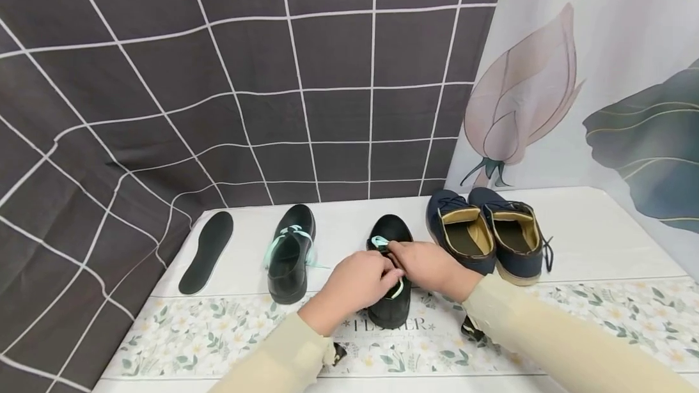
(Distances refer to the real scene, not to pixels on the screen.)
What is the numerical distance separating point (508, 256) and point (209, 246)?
621mm

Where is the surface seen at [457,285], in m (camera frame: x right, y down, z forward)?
(0.156, 0.143, 0.439)

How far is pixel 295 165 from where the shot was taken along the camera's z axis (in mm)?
683

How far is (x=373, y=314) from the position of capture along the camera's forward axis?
0.518 m

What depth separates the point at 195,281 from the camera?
0.613m

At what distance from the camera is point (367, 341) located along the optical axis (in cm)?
50.6

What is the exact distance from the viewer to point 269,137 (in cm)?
61.1

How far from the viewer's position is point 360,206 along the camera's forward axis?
72.5 centimetres

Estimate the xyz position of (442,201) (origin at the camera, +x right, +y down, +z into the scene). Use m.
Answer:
(0.204, 0.012, 0.667)

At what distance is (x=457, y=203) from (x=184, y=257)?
618 millimetres

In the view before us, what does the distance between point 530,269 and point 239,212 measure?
64.4 centimetres

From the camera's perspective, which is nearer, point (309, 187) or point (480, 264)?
point (480, 264)

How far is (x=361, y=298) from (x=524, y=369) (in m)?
0.279

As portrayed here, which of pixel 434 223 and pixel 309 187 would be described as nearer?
pixel 434 223

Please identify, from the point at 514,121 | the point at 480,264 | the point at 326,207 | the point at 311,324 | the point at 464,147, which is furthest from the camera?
the point at 326,207

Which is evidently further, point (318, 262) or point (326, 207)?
point (326, 207)

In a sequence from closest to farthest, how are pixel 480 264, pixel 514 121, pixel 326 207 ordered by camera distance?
pixel 480 264 → pixel 514 121 → pixel 326 207

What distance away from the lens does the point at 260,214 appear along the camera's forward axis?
2.459ft

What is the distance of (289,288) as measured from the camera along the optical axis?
55.3 cm

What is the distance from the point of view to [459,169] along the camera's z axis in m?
0.691

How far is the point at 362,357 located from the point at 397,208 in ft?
1.149

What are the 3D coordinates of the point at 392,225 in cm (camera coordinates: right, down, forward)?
(9.3, 7.0, 65.1)

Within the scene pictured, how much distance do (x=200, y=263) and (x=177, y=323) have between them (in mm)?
141
